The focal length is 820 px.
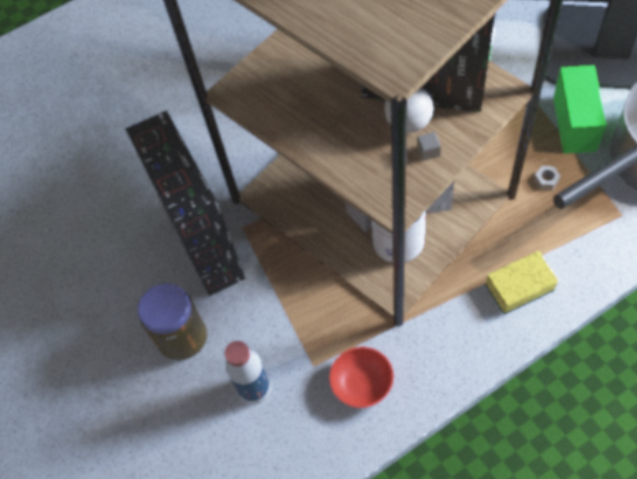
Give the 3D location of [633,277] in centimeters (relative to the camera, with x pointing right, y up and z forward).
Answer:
(45.3, -5.3, 115.2)

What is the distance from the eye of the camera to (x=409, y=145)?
3.267ft

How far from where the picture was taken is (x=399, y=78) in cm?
74.3

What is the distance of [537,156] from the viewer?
1.266m

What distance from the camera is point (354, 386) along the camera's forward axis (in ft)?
3.625

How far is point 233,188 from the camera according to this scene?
1.232 meters

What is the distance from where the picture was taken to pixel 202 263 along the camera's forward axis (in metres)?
1.117

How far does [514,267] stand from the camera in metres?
1.141

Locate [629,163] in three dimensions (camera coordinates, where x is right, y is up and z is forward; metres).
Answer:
(0.436, 0.106, 1.134)

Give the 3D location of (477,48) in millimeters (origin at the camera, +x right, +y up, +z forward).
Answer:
(177, 211, 918)

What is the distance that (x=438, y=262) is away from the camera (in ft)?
3.874

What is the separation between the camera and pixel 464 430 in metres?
1.821
